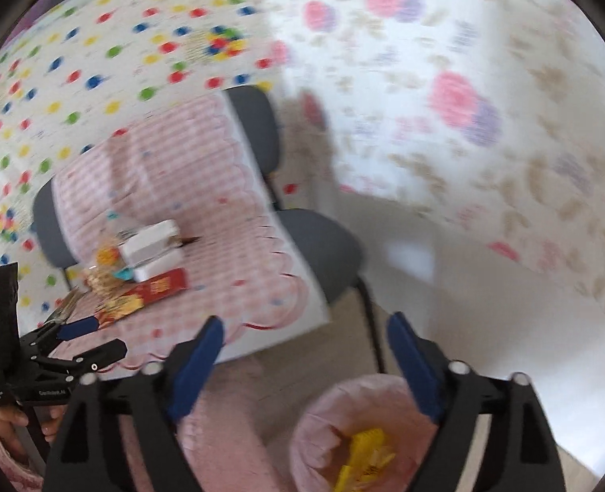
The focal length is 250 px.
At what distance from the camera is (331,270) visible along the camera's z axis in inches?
13.38

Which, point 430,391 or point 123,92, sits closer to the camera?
point 430,391

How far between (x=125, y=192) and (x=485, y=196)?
777 mm

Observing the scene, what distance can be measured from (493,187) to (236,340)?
1.561 ft

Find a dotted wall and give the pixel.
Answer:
[86,66]

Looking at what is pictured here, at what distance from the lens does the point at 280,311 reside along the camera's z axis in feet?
0.982

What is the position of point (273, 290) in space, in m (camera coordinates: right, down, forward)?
(-0.039, 0.059, 0.326)

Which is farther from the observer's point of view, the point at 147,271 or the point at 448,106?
the point at 147,271

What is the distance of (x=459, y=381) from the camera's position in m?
0.059

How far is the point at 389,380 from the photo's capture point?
0.352 meters

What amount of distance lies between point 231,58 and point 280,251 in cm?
70.8

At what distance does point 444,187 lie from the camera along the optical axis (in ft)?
1.411

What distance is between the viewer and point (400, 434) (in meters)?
0.338

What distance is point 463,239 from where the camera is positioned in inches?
17.06

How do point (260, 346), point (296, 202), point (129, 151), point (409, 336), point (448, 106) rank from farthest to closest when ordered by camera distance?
point (296, 202), point (129, 151), point (448, 106), point (260, 346), point (409, 336)

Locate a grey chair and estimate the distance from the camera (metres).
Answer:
(317, 242), 0.403 metres

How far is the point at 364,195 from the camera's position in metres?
0.678

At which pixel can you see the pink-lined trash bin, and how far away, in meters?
(317, 433), 0.326 meters

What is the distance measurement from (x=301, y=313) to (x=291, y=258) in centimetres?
10.6

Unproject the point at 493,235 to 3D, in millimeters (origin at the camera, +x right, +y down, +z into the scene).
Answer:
(361, -24, 361)
